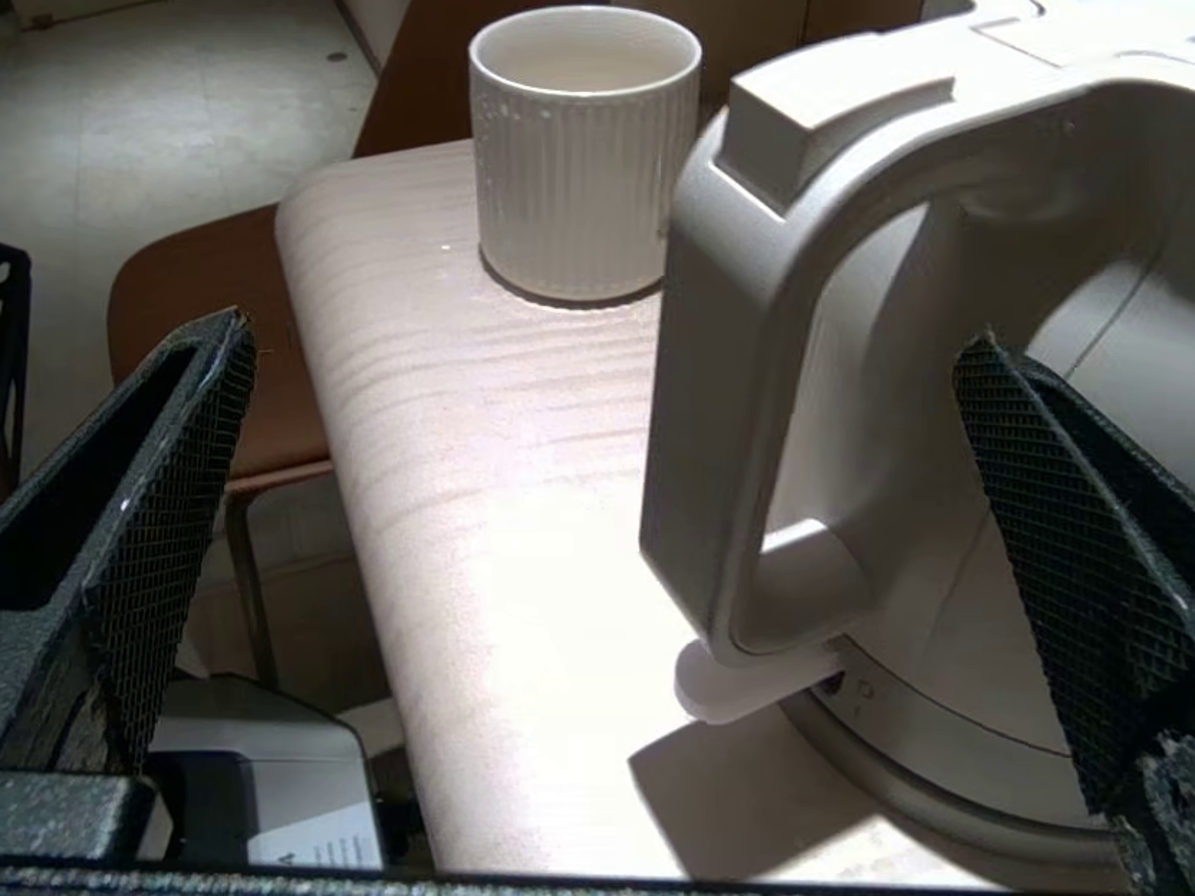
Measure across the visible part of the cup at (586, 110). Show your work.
True size: about 13.5 cm
Edges: (586, 6), (586, 305)
Size in pixels = 305 - 6 = 299 px
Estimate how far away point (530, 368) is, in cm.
39.5
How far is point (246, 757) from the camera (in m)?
0.813
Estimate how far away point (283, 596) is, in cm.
129.8
